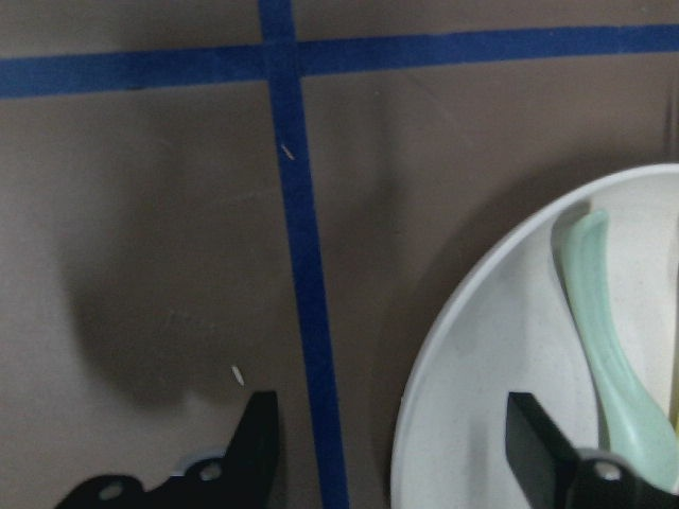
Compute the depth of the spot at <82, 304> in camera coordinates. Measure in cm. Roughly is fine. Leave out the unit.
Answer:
15
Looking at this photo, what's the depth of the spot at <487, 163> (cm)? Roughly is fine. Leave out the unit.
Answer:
18
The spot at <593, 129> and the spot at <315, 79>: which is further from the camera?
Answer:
spot at <593, 129>
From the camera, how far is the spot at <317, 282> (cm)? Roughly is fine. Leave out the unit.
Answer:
17
